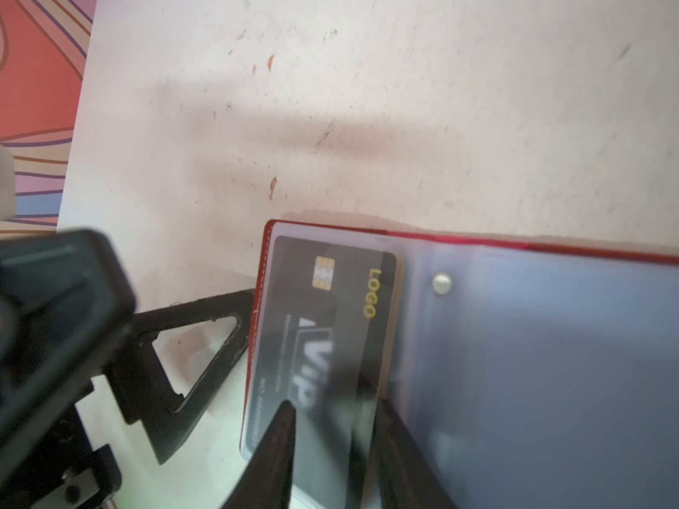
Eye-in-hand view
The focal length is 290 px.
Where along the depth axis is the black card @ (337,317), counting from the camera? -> around 101 millimeters
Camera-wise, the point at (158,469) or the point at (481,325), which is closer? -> the point at (481,325)
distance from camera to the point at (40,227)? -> around 338 millimeters
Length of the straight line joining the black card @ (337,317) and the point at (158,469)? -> around 173 millimeters
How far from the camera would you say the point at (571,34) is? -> around 83 millimeters
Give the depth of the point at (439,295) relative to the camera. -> around 91 millimeters
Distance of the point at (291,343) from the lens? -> around 110 millimeters
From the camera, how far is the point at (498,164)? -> around 90 millimeters
